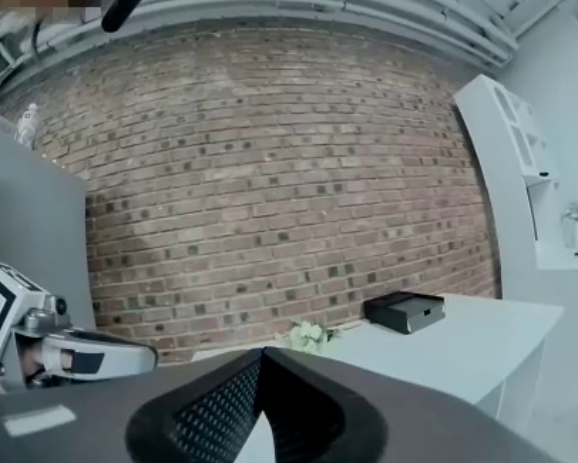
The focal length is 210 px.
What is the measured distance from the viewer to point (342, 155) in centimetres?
95.8

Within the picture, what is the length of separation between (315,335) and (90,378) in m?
0.62

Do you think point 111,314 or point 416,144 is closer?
point 111,314

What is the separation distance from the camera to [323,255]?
0.88m

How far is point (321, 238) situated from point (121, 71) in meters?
1.36

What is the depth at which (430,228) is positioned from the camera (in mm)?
1007

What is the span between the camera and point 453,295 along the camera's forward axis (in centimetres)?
88.4

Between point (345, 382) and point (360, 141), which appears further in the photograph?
point (360, 141)

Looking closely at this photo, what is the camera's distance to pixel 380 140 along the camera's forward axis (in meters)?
1.02

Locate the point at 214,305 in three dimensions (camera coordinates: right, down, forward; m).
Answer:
(-0.286, 0.286, 0.767)

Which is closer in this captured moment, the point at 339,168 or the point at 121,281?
the point at 121,281

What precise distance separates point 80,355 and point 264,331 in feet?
2.43

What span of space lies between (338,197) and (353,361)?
63.9 cm

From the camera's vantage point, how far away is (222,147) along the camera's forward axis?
858 millimetres

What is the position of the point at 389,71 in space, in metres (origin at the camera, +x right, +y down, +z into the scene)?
(0.632, -0.982, 1.122)

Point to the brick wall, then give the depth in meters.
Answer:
(284, 168), 0.895 meters

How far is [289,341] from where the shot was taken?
27.96 inches

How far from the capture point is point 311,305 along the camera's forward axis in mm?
840
